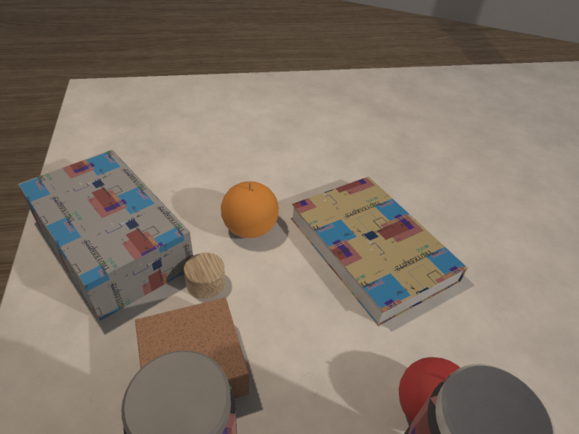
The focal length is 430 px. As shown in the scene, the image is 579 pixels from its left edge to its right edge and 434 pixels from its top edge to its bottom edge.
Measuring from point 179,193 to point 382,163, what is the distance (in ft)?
0.96

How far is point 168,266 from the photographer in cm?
44.6

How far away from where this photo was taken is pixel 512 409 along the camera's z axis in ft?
0.78

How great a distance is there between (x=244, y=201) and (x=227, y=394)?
0.26 meters

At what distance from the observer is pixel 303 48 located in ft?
8.06

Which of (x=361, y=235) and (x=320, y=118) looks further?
(x=320, y=118)

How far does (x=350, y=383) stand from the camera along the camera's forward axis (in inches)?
15.53

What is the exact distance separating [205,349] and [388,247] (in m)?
0.23

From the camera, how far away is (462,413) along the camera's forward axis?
23.4 cm

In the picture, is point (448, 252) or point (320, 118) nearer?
point (448, 252)

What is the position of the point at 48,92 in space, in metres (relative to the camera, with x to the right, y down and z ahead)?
(-1.080, -0.561, 1.948)

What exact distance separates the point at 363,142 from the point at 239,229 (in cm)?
28.5

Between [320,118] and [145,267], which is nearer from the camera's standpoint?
[145,267]

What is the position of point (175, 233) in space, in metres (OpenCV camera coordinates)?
(-0.114, 0.016, 0.433)

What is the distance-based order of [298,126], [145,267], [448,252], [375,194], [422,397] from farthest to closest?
[298,126], [375,194], [448,252], [145,267], [422,397]

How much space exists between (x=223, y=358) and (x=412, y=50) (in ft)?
8.37

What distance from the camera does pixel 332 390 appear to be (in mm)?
389

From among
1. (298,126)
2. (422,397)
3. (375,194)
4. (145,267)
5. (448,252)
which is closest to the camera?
(422,397)

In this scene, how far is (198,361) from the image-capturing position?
0.25 m

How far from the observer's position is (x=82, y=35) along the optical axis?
94.02 inches

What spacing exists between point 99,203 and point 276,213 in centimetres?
18.9

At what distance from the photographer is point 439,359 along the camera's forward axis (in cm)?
36.3

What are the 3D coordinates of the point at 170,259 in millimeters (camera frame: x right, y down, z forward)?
(-121, 43, 441)
